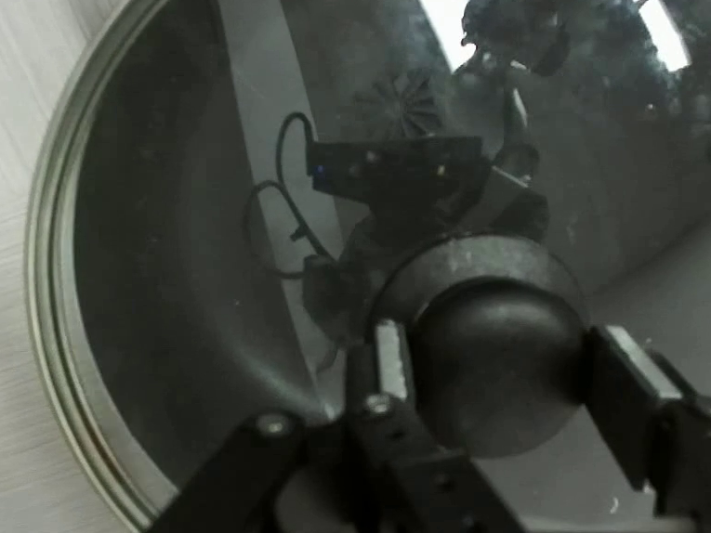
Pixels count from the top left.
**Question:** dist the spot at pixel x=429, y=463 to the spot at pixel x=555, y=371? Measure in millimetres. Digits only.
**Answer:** 72

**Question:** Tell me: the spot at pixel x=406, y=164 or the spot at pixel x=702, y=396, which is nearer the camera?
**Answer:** spot at pixel x=702, y=396

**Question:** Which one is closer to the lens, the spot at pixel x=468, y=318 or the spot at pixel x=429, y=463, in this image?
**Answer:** spot at pixel x=429, y=463

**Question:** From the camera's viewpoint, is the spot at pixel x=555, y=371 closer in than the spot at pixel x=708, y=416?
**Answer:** no

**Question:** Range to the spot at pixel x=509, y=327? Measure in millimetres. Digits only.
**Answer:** 160

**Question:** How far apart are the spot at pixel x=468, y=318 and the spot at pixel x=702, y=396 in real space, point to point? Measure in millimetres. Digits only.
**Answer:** 53

